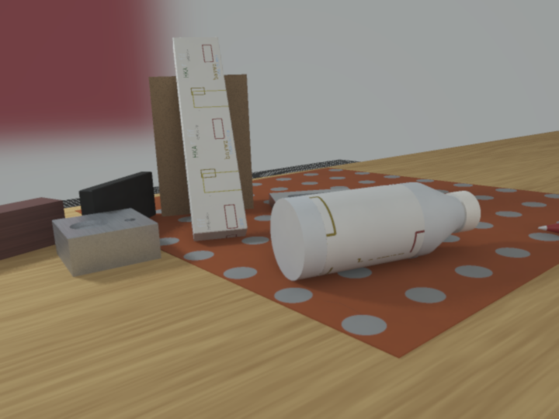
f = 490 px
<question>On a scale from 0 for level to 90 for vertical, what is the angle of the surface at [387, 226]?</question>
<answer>76 deg.</answer>
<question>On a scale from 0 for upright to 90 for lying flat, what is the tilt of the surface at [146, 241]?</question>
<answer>0 deg.</answer>
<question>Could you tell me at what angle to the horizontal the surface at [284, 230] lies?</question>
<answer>90 deg.</answer>
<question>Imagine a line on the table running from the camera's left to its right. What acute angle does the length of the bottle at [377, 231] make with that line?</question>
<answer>23 deg.</answer>
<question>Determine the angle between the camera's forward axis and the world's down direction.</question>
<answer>77 deg.</answer>
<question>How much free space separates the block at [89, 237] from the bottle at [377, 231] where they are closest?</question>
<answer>8.9cm.</answer>
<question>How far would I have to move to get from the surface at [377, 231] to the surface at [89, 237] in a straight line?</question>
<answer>19.5cm.</answer>
